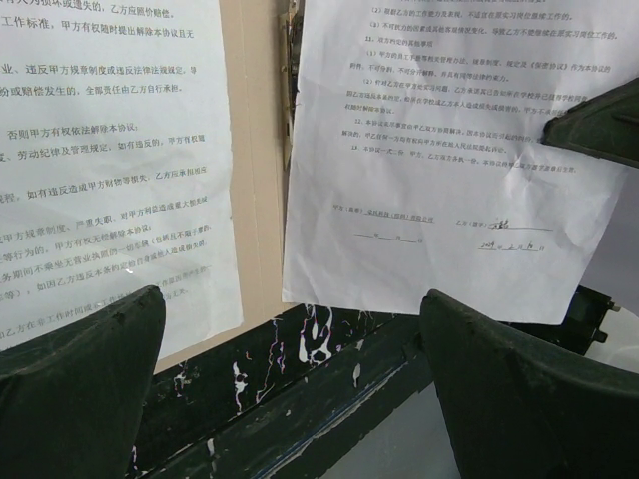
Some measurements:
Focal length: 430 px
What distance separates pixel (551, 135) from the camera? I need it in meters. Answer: Roughly 0.257 m.
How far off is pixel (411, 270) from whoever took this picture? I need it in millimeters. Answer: Roughly 308 mm.
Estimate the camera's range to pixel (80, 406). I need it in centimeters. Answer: Roughly 8.8 cm.
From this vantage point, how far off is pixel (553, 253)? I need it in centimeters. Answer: Roughly 29.3 cm.
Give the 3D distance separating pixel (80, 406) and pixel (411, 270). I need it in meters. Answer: Roughly 0.248 m.
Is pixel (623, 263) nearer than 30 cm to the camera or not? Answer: No.
